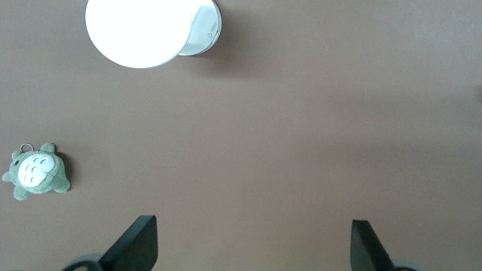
Q: How should I move — left/right, up/down — so the gripper aims at the lamp at (145, 20) in metres? Reply in plain English.
A: Getting the TCP in line with the lamp at (145, 20) takes 0.140 m left and 0.150 m up.
Q: Estimate the camera's range to the lamp at (145, 20). Answer in metres. Reply in plain English.
A: In camera coordinates, the lamp at (145, 20) has a depth of 0.378 m.
